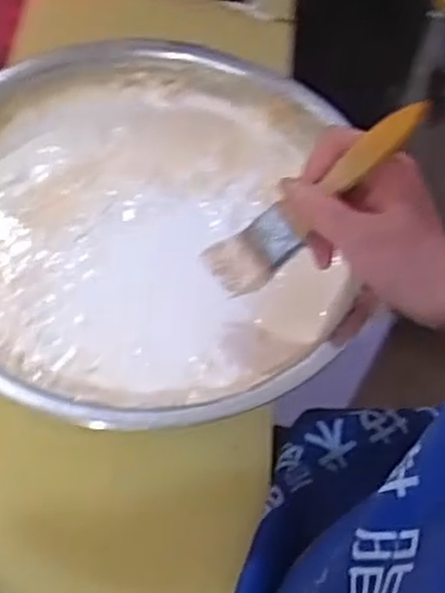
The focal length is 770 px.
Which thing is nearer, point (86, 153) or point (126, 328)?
point (126, 328)

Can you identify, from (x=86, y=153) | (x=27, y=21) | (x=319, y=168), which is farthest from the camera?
(x=27, y=21)

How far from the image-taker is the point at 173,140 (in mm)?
635

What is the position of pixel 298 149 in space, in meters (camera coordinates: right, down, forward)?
(0.059, -0.115, 0.632)

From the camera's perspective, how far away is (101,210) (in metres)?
0.596

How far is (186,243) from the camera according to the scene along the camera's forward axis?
22.63 inches

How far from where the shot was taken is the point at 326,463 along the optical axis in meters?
0.570

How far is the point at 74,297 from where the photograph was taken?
0.537 metres

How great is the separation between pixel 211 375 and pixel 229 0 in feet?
1.587

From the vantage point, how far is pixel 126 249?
57.0 centimetres

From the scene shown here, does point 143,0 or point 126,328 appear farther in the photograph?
point 143,0

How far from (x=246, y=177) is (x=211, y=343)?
0.499 ft

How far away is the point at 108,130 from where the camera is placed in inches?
24.97

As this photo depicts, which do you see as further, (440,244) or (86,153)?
(86,153)

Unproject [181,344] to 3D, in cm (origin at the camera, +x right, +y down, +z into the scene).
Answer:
(-2.8, 3.3, 52.7)

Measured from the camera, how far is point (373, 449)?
57.4 cm

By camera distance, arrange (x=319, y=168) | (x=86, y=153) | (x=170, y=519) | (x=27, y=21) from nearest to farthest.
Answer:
(x=319, y=168)
(x=170, y=519)
(x=86, y=153)
(x=27, y=21)

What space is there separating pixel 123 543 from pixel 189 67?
14.74 inches

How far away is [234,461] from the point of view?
55.2 cm

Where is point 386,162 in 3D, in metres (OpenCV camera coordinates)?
(0.095, -0.077, 0.469)

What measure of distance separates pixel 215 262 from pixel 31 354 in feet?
0.455

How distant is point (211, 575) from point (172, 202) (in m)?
0.277

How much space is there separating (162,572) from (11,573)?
0.102 m
